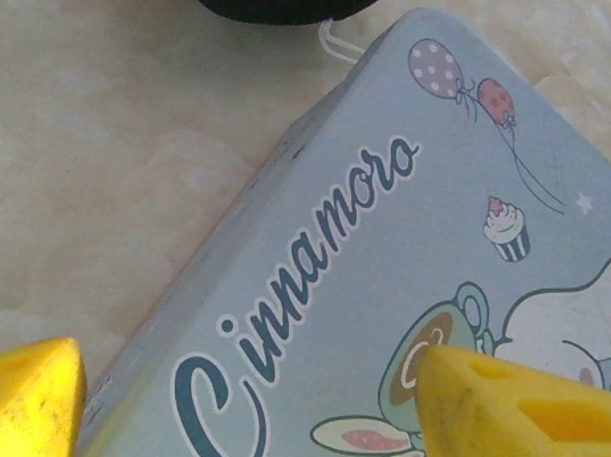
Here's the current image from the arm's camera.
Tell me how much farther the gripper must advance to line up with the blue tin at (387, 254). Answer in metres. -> 0.029
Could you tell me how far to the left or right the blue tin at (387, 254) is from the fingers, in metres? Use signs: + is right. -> 0.029
